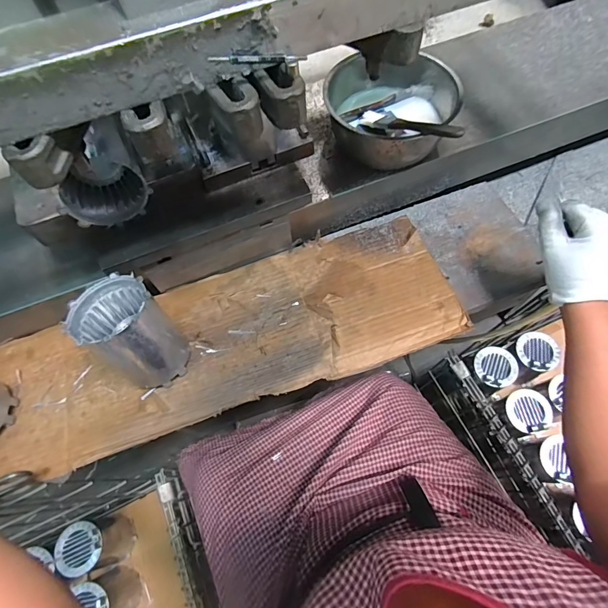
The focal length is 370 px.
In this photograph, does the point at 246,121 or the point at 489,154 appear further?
the point at 489,154

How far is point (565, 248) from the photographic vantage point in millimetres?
401

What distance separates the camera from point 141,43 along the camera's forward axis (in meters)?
0.25

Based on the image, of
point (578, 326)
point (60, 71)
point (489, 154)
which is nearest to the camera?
point (60, 71)

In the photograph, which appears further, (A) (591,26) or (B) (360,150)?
(A) (591,26)

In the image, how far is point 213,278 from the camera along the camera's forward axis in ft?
1.84

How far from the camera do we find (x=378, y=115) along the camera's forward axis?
1.831 feet

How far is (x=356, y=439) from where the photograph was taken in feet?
1.96

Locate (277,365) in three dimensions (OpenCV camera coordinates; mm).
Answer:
(-35, 84, 490)

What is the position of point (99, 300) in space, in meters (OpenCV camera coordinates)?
(-0.245, -0.003, 0.452)

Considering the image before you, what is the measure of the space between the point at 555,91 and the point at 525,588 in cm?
73.3

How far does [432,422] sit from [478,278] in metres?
0.25

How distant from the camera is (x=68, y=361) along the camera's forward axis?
52.0 centimetres

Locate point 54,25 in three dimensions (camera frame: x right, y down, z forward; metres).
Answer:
(-0.162, -0.180, 0.258)

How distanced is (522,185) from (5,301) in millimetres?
863

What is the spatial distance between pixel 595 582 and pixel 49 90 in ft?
1.55

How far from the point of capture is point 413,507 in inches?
17.21

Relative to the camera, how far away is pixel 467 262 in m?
0.55

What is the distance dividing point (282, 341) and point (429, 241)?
0.905 feet

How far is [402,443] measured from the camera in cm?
56.5

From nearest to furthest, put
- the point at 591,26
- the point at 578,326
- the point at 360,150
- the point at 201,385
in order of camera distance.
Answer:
the point at 578,326
the point at 201,385
the point at 360,150
the point at 591,26

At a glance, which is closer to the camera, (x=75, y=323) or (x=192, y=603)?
(x=75, y=323)

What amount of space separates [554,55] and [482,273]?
457 mm
